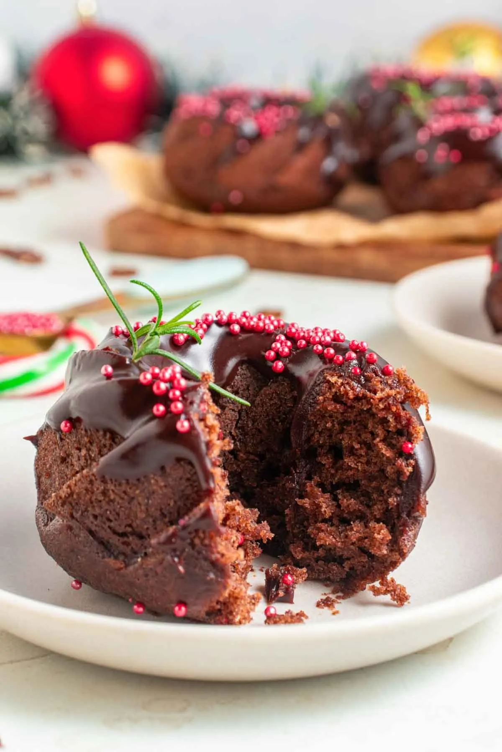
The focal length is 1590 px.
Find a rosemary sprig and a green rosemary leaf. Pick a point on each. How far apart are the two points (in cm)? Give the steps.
Rosemary sprig: pixel (157, 329), depth ≈ 39.2 cm
Green rosemary leaf: pixel (110, 295), depth ≈ 37.9 cm
Difference across the image ≈ 1.3 cm
Depth difference = 39.2 − 37.9 = 1.3 cm
Distance = √(difference across the image² + depth difference²) = √(1.3² + 1.3²) = 1.8 cm
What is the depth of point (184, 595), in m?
0.36
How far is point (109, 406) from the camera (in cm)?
37.2
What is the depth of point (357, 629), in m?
0.34
